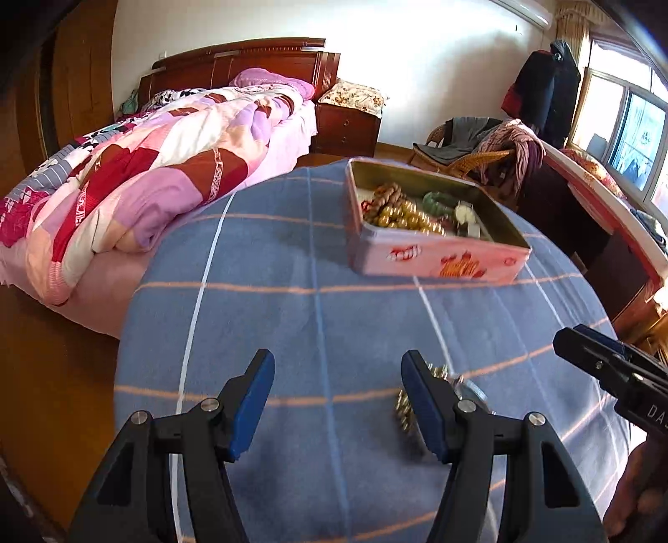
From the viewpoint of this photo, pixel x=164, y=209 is 38 centimeters away.
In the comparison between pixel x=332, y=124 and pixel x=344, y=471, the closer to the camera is pixel x=344, y=471.
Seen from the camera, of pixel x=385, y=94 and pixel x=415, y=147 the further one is pixel x=385, y=94.
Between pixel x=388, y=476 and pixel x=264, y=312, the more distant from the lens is pixel x=264, y=312.
